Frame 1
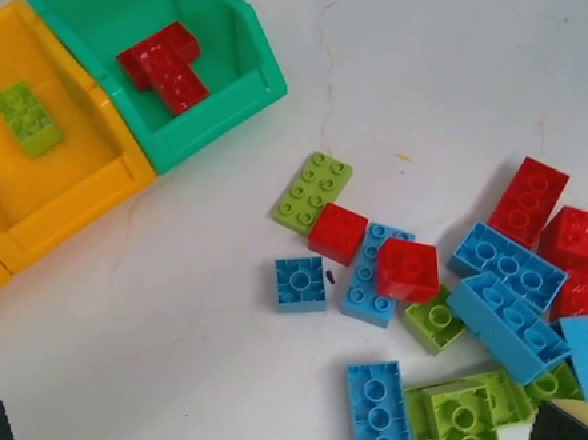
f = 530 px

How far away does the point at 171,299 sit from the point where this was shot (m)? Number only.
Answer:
0.361
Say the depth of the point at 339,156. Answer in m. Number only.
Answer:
0.411
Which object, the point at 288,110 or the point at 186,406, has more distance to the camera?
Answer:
point at 288,110
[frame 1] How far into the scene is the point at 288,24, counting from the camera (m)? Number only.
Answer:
0.478
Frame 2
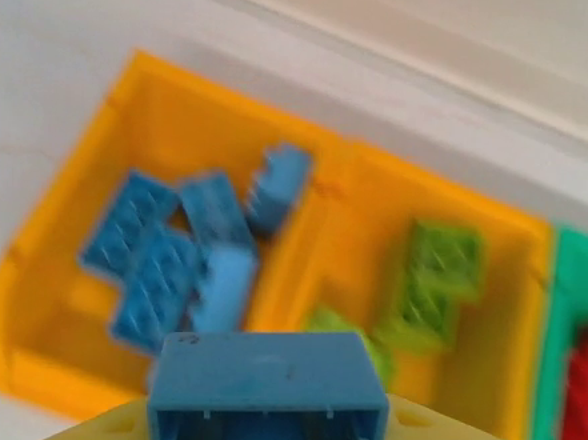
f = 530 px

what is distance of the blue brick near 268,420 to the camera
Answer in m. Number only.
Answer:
0.065
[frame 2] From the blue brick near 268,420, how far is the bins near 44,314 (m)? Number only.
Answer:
0.237
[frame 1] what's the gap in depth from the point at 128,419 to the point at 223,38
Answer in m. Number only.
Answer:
0.099
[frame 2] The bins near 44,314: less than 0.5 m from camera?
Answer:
Yes
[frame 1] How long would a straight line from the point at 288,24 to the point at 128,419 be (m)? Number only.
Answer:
0.355
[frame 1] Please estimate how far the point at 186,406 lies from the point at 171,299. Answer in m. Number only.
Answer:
0.073
